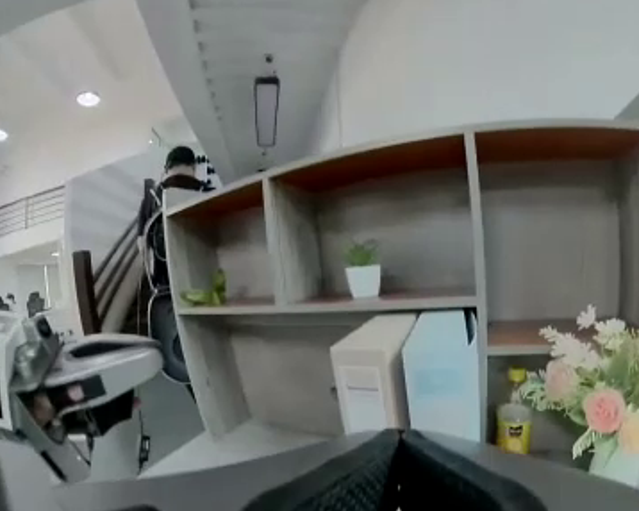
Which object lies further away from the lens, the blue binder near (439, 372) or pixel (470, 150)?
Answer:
pixel (470, 150)
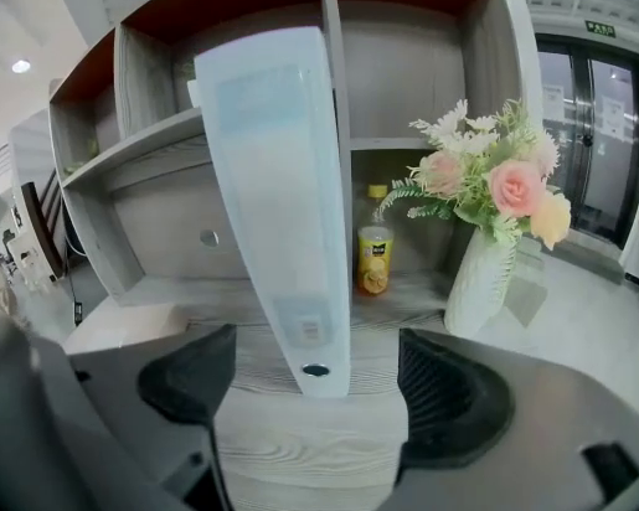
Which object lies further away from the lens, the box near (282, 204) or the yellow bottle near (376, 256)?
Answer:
yellow bottle
